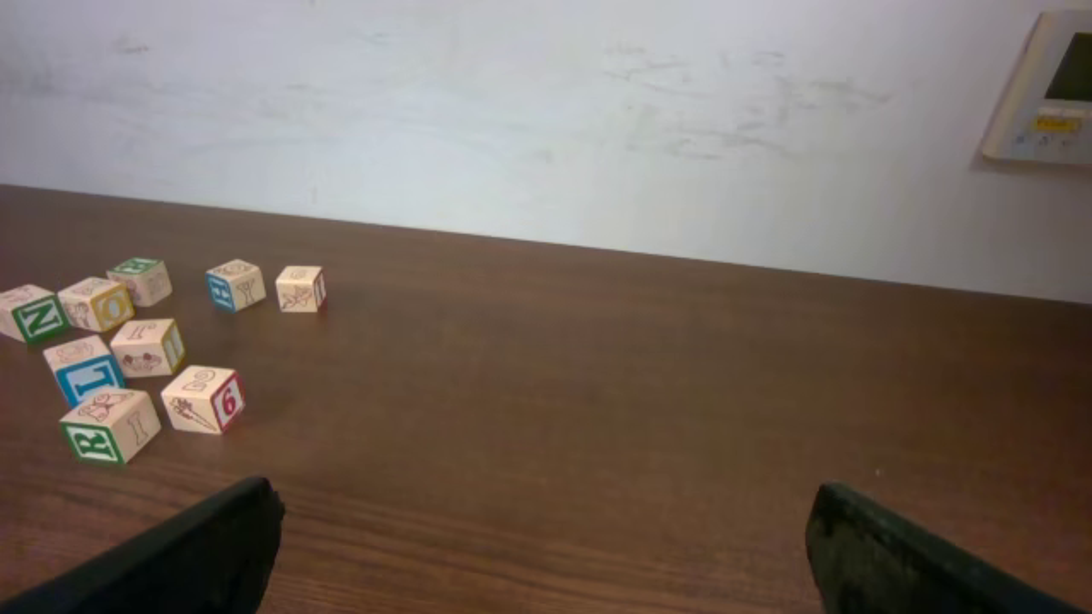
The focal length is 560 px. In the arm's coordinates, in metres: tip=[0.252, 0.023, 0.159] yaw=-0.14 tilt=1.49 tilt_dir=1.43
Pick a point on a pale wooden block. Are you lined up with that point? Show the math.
Pale wooden block: pixel (111, 425)
Going straight down, the gripper lands: below the picture
Gap right in the picture ≈ -0.230 m
Gap up in the picture ≈ 0.162 m
Picture right, in the arm's axes = (cos(yaw), sin(yaw)) = (cos(-0.14), sin(-0.14)) = (0.990, -0.140)
Picture up, in the arm's axes = (-sin(yaw), cos(yaw)) = (0.140, 0.990)
Move = gap right × picture right + gap up × picture up = -0.230 × (0.990, -0.140) + 0.162 × (0.140, 0.990) = (-0.205, 0.193) m
Goal = tip + move = (0.252, 0.023) + (-0.205, 0.193) = (0.047, 0.216) m
Distance to move = √((-0.205)² + 0.193²) = 0.282 m
Lined up (within 0.02 m)? 0.282 ≥ 0.02, so no
